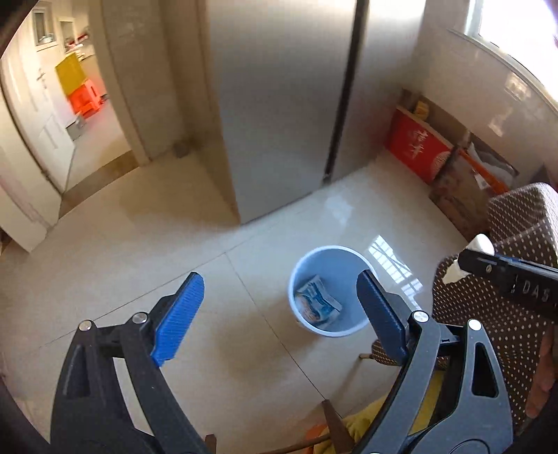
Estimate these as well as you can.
Seen from the camera, the spot at pixel x=459, y=171 lies at a depth of 0.80 metres.
Seen from the camera, the spot at pixel x=149, y=80 lies at a depth of 0.79 metres.
Seen from the camera, the spot at pixel x=173, y=193 lies at a depth of 0.99 metres.
Seen from the camera, the spot at pixel x=316, y=268 lies at a depth of 0.66 metres.
Seen from the camera, the spot at pixel x=183, y=61 lies at a depth of 0.52 metres.
Seen from the camera, the spot at pixel x=423, y=280 lies at a depth of 0.77 metres.
